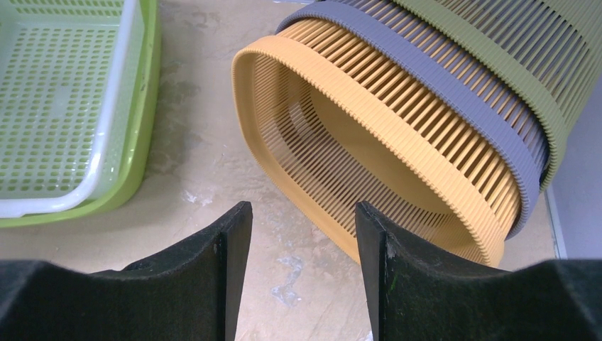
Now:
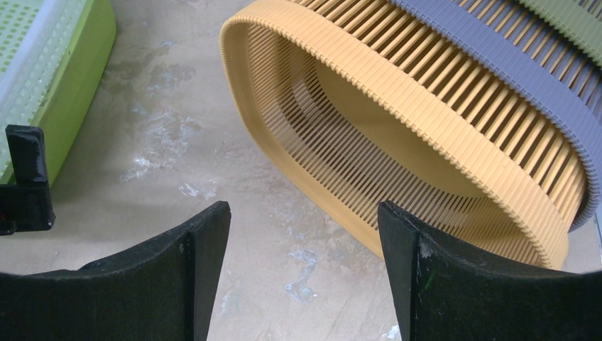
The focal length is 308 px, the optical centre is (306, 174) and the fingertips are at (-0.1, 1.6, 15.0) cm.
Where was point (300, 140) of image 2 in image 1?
[293, 155]
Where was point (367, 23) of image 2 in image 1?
[352, 60]
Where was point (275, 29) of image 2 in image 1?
[280, 60]
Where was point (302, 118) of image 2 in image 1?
[296, 136]
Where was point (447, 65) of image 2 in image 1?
[412, 96]
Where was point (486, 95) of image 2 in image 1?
[441, 120]
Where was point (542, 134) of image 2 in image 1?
[483, 153]
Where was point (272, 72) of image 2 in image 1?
[271, 94]
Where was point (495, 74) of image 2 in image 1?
[447, 104]
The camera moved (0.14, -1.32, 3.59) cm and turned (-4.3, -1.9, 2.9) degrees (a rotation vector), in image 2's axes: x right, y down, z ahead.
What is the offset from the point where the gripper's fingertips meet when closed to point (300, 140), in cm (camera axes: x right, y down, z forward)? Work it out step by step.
Match in image 1: (293, 155)
Lens distortion: small
Without the rotation = (293, 155) rotated by (4.3, 1.9, -2.9) degrees = (302, 132)
Parallax in y = 132 - 140 = -8 px, too small to triangulate
Depth by eye ≈ 36.9 cm
Right of the camera = (x - centre x) * depth / focal length = (300 - 306) * 36.9 / 308 = -0.7 cm
Down from the camera = (y - centre y) * depth / focal length = (140 - 174) * 36.9 / 308 = -4.1 cm
Offset = (right, down, depth) - fingertips = (-0.7, -4.1, 36.9) - (-0.1, 1.6, 15.0) = (-0.6, -5.7, 21.9) cm
Between the fingers? no
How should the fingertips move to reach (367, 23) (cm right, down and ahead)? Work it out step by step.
Match in image 1: (352, 60)
Lens distortion: small
Without the rotation = (352, 60) rotated by (4.3, 1.9, -2.9) degrees = (357, 30)
Parallax in x = 357 - 367 = -10 px
Pixels from centre = 357 - 306 = 51 px
Depth = (focal length * move right - pixels from centre * move ahead) / parallax = (308 * 0.14 - 51 * 3.59) / (-10) = (43.12 - 183.09) / (-10) = -139.97 / (-10) = 14.0 cm
Right of the camera = (x - centre x) * depth / focal length = (367 - 306) * 14.0 / 308 = 2.8 cm
Down from the camera = (y - centre y) * depth / focal length = (23 - 174) * 14.0 / 308 = -6.9 cm
Offset = (right, down, depth) - fingertips = (2.8, -6.9, 14.0) - (-0.1, 1.6, 15.0) = (2.9, -8.5, -1.0) cm
Between the fingers? no
